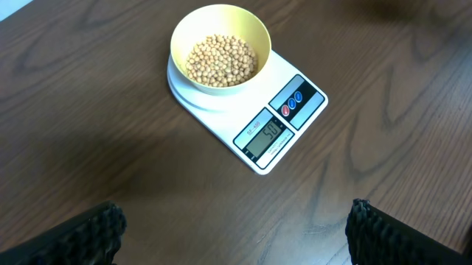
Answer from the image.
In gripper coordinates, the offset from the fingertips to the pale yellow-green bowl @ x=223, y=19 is 1.8 cm left, 6.8 cm up and 27.8 cm forward.
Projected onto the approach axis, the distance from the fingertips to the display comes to 20.9 cm.
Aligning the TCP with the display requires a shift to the right.
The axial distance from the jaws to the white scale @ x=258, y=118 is 22.5 cm.
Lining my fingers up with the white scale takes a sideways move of 2.8 cm right.
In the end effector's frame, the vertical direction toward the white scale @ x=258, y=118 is down.
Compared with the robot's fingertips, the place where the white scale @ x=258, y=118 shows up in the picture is higher.
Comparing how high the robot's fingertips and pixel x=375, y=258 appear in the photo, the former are higher.
